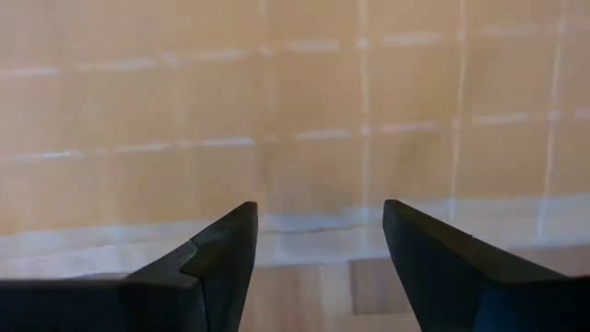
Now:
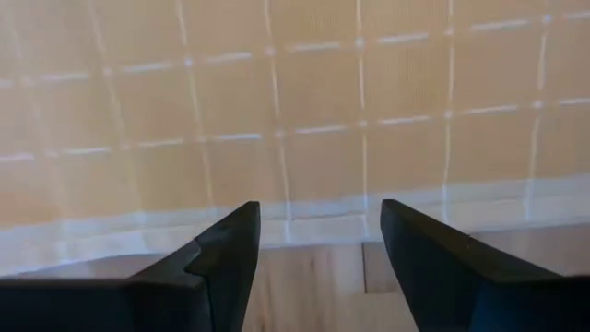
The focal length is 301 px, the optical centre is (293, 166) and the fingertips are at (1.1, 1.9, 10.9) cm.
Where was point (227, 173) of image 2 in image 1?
[211, 183]
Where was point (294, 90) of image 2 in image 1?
[289, 93]
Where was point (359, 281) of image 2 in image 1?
[347, 302]
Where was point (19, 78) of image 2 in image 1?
out of view
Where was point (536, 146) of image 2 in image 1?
[550, 160]
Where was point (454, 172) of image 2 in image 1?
[463, 187]
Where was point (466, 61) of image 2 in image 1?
[478, 66]
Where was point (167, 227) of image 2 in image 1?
[143, 242]
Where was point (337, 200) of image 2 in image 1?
[333, 214]
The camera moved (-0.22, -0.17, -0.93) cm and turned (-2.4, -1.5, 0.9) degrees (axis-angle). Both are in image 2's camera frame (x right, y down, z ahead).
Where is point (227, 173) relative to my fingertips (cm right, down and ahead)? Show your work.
Match in image 1: (211, 183)
Lens distortion: small
Corrected for the turn = (211, 183) rotated by (2.4, 1.5, -0.9) degrees = (220, 172)
Disparity in x = 220 - 227 = -7 px, too small to triangulate
Depth by eye: about 13.1 cm
Right of the camera = (x - centre x) * depth / focal length = (227 - 293) * 13.1 / 301 = -2.9 cm
Down from the camera = (y - centre y) * depth / focal length = (173 - 166) * 13.1 / 301 = 0.3 cm
Offset = (right, down, depth) - fingertips = (-2.9, 0.3, 13.1) - (1.1, 1.9, 10.9) = (-4.0, -1.6, 2.2) cm
Between the fingers? no
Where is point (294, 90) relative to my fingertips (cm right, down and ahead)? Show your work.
Match in image 1: (289, 93)
Lens distortion: small, but there's too little parallax to triangulate reliably
Depth by eye: about 12.1 cm
Right of the camera = (x - centre x) * depth / focal length = (294 - 293) * 12.1 / 301 = 0.0 cm
Down from the camera = (y - centre y) * depth / focal length = (90 - 166) * 12.1 / 301 = -3.1 cm
Offset = (right, down, depth) - fingertips = (0.0, -3.1, 12.1) - (1.1, 1.9, 10.9) = (-1.1, -5.0, 1.2) cm
Between the fingers? no
